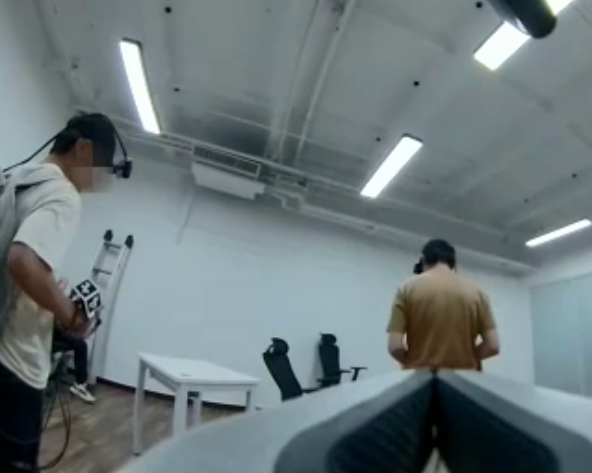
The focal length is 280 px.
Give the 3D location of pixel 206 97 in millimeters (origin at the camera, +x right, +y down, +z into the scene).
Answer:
(-1036, -1459, 3033)

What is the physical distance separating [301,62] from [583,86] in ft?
8.866

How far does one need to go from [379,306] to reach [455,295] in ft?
8.651

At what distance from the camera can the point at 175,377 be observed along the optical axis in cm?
147.6

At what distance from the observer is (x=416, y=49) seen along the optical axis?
6.460 ft

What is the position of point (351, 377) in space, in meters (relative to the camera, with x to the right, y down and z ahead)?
(0.570, 1.712, 3.178)

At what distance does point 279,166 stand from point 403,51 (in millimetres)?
1726

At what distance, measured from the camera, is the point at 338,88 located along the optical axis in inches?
103.30

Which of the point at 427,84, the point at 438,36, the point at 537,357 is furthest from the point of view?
the point at 537,357

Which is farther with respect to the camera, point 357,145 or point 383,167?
point 357,145

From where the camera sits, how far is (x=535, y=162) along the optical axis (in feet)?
8.601

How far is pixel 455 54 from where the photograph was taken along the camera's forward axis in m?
1.848

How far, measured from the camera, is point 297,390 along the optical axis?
2.366 m

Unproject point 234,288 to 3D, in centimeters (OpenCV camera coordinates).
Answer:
(-73.4, 60.4, 349.0)

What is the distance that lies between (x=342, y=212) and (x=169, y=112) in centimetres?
245.1

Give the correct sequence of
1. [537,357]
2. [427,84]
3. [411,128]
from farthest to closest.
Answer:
1. [537,357]
2. [411,128]
3. [427,84]

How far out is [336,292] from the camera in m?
3.573

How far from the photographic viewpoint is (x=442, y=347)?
3.291ft

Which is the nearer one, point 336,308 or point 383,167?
point 383,167

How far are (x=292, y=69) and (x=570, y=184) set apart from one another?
3.942 m

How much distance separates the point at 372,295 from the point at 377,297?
0.081 m

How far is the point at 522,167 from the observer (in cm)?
279.0

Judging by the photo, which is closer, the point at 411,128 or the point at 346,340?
the point at 411,128
